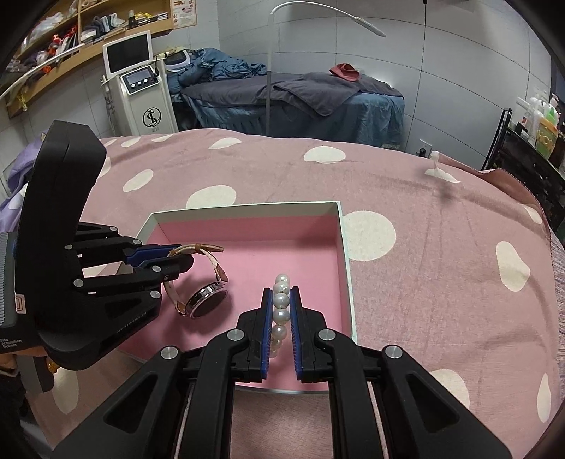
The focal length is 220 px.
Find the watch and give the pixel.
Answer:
(207, 303)

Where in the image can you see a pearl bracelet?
(281,300)

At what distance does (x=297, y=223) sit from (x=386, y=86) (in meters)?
1.02

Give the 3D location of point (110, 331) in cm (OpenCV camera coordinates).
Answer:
(-8.4, 4.5, 7.3)

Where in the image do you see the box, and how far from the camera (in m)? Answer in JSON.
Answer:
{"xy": [247, 208], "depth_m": 0.196}

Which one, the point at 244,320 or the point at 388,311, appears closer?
the point at 244,320

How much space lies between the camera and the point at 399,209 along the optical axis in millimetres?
227

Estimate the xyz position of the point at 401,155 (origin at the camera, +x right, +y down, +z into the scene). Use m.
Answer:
(0.208, -0.143, 0.318)

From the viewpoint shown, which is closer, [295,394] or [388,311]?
[295,394]

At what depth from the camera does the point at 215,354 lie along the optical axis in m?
0.06

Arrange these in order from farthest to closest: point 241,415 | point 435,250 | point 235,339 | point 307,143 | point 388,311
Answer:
point 307,143, point 435,250, point 388,311, point 241,415, point 235,339

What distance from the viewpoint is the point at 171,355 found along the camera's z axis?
2.35 inches

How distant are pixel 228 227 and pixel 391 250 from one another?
0.16m

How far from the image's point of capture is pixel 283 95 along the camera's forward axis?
2.209 ft

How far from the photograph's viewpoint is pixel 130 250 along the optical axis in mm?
141

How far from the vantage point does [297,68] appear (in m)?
1.30

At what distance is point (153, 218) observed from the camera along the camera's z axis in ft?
0.68

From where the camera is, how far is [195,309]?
14.8cm

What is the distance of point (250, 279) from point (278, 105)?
0.75 metres

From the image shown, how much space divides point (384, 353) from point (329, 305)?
0.351ft
